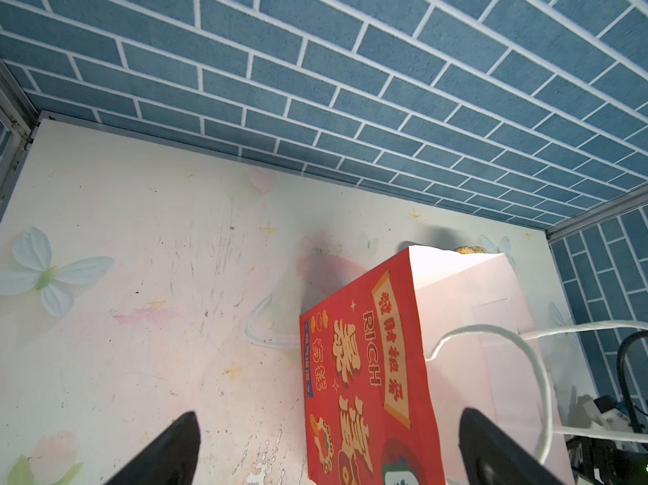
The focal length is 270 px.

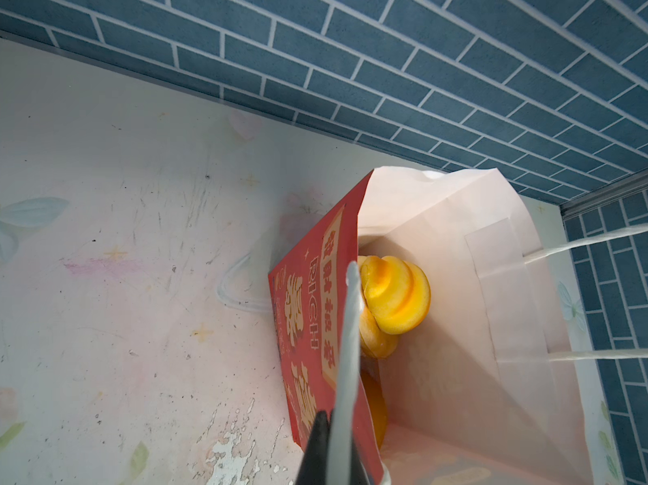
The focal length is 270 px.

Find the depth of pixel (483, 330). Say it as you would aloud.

Twenty-two centimetres

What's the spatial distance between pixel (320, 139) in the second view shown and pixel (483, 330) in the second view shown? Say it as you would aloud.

Thirty-nine centimetres

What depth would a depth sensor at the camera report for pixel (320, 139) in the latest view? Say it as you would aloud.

Fifty centimetres

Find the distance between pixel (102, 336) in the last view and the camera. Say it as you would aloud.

Thirty-one centimetres

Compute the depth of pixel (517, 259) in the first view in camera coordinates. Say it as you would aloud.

Sixty-nine centimetres

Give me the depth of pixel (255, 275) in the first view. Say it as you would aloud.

Forty-four centimetres

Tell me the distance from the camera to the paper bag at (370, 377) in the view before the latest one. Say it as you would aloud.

Twenty-three centimetres

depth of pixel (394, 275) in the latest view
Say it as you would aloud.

Twenty-four centimetres

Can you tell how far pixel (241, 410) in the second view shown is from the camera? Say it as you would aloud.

Thirty-three centimetres

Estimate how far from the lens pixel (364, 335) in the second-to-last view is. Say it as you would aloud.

Twenty-four centimetres

